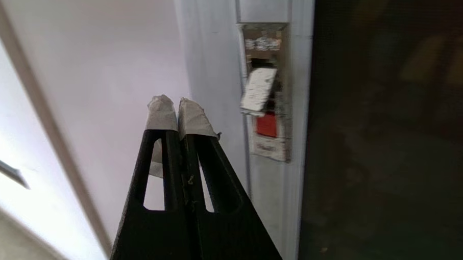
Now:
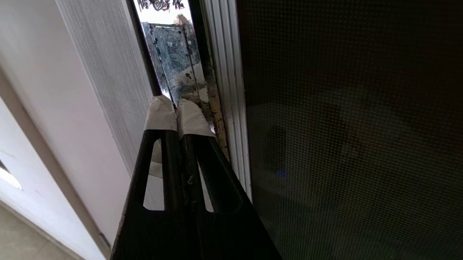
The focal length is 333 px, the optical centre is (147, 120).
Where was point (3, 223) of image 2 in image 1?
[11, 239]
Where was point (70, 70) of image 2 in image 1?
[110, 90]
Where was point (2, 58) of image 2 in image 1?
[42, 78]
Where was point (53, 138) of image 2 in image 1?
[80, 153]
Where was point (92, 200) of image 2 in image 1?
[110, 215]
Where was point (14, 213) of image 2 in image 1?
[22, 229]
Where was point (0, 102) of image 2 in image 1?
[34, 117]
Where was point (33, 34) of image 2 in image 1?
[79, 58]
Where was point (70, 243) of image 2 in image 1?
out of view
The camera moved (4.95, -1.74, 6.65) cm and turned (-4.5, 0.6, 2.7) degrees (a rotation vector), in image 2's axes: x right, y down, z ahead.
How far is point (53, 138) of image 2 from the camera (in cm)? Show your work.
Match in image 1: (80, 153)
Lens distortion: small
With the camera's turn undone = (80, 153) rotated by (4.5, -0.6, -2.7) degrees = (78, 130)
Disparity in x = 78 − 53 = 25 px
Pixels from centre = 78 − 147 = -69 px
Depth = (focal length × move right − pixels from centre × move ahead) ÷ disparity = (333 × 4.95 − (-69) × 6.65) ÷ 25 = (1648.35 − (-458.85)) ÷ 25 = 2107.2 ÷ 25 = 84.3 cm
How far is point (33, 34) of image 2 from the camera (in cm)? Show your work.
Match in image 1: (79, 58)
Lens distortion: small
With the camera's turn undone = (79, 58) rotated by (4.5, -0.6, -2.7) degrees = (71, 34)
Disparity in x = 71 − 33 = 38 px
Pixels from centre = 71 − 147 = -76 px
Depth = (focal length × move right − pixels from centre × move ahead) ÷ disparity = (333 × 4.95 − (-76) × 6.65) ÷ 38 = (1648.35 − (-505.4)) ÷ 38 = 2153.75 ÷ 38 = 56.7 cm
